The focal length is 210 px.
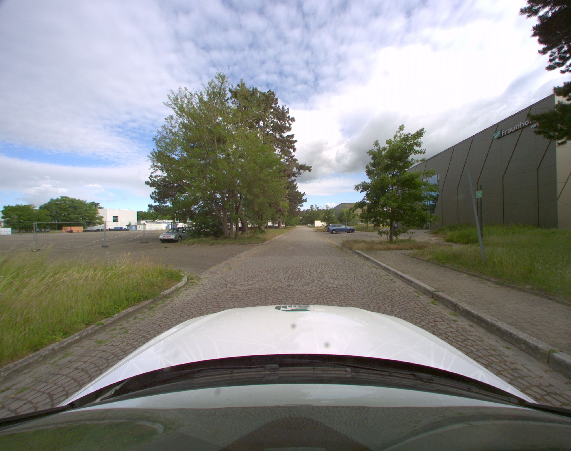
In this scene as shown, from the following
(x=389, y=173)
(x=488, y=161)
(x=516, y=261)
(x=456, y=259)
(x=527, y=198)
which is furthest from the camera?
(x=488, y=161)

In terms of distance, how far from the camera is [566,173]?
14.9m

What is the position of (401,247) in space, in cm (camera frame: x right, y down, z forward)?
(591, 121, 1124)

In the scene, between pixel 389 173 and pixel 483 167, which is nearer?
pixel 389 173

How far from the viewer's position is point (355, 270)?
23.6 ft

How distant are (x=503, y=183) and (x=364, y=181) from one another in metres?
15.2

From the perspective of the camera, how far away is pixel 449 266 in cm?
656

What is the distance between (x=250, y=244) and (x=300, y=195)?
39.6m

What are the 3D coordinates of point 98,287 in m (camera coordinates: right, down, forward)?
(-3.80, 1.23, 4.25)

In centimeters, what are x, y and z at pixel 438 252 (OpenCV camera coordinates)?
(518, 97, 740)

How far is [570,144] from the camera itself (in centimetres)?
681

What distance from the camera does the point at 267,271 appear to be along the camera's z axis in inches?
279

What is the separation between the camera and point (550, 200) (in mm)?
15353

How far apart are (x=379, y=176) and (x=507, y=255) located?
7.89 meters

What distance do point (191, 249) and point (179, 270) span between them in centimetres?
822

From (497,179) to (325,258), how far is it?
68.1ft

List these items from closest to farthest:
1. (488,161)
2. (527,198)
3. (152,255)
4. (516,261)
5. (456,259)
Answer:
1. (516,261)
2. (456,259)
3. (152,255)
4. (527,198)
5. (488,161)

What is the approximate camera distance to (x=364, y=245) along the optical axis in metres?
11.8

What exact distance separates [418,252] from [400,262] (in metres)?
1.75

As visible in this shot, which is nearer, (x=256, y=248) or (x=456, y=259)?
(x=456, y=259)

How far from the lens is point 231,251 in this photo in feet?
43.4

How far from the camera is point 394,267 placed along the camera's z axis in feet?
23.1

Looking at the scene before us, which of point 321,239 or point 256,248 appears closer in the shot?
point 256,248
